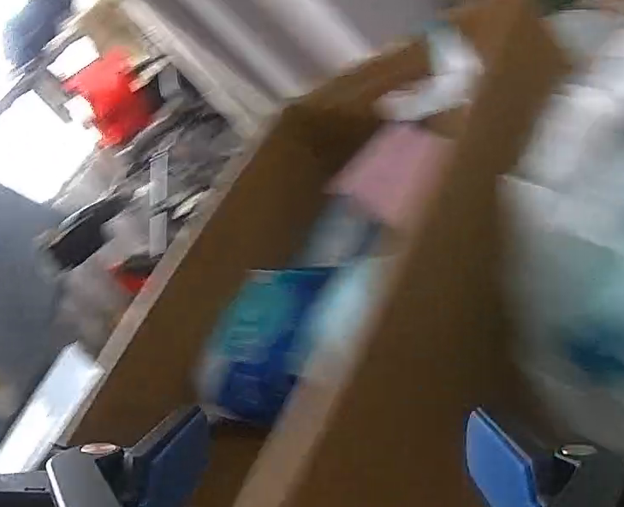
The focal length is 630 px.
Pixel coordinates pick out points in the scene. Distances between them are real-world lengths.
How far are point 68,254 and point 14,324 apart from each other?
0.501m

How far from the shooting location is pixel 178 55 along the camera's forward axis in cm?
177.9

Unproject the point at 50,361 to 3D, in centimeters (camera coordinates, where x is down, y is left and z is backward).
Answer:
(43.0, 105.7, -240.9)

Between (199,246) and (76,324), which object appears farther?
(76,324)

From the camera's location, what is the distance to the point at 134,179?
7.379ft

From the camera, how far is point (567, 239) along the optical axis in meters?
0.256

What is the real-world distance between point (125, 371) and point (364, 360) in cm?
27.6

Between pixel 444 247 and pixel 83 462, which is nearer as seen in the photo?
pixel 83 462

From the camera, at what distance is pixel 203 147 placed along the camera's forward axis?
6.501ft

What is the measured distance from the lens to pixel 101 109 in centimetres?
214.7

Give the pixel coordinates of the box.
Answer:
(370, 295)

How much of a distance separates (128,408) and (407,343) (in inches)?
10.96

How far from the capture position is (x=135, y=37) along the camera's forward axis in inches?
101.38

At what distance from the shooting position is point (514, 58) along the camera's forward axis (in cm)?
35.1

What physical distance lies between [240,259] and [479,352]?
0.296m

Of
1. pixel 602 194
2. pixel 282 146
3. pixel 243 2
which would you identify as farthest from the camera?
pixel 243 2

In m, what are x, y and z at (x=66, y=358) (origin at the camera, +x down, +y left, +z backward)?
(0.245, 0.584, -1.432)

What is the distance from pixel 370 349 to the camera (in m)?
0.250
